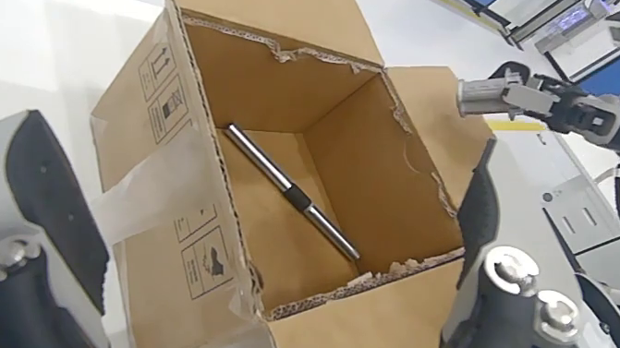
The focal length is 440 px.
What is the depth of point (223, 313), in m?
0.270
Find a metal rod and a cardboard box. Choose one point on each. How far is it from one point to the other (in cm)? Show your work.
Metal rod: at (297, 198), depth ≈ 52.3 cm
Cardboard box: at (261, 42), depth ≈ 40.7 cm
Offset across the image ≈ 16.9 cm
Depth offset = 52.3 - 40.7 = 11.6 cm
Distance = sqrt(offset across the image^2 + depth offset^2) = sqrt(16.9^2 + 11.6^2) = 20.5 cm
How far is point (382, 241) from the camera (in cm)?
52.6
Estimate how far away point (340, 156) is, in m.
0.568
